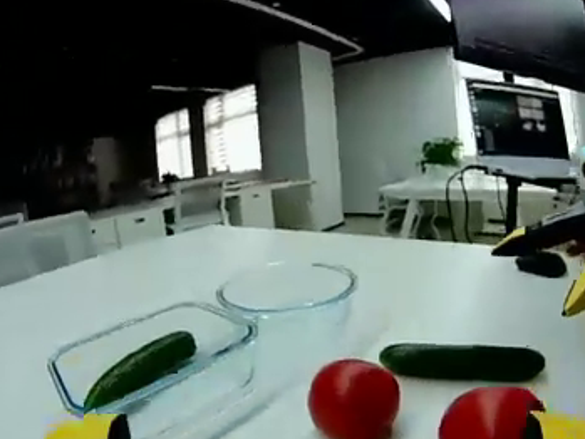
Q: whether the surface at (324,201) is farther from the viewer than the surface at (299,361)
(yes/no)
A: Yes
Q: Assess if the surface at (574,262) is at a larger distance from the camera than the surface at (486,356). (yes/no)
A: Yes
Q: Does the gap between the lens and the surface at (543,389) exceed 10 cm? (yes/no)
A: Yes
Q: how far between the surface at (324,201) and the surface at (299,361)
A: 418.4 cm
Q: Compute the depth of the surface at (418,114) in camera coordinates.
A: 447.3 cm
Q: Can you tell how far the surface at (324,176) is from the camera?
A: 449.6 cm
